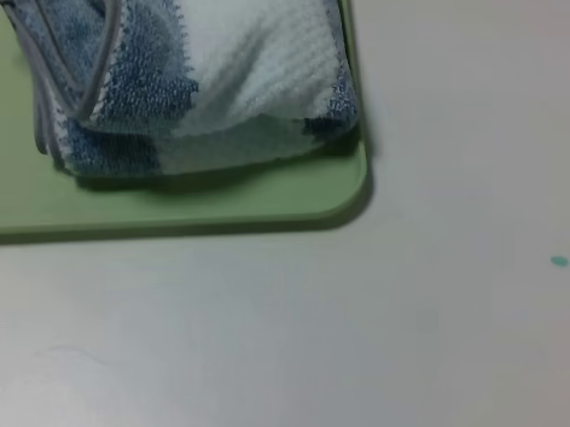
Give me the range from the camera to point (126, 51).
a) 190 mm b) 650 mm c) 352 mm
c
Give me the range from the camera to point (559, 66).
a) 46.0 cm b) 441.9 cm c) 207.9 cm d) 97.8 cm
a
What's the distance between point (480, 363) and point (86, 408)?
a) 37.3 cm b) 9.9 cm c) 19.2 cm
c
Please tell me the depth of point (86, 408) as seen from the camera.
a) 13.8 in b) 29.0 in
a
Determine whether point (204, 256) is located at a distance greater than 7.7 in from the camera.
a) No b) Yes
b
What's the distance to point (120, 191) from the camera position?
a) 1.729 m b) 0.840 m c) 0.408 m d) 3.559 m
c
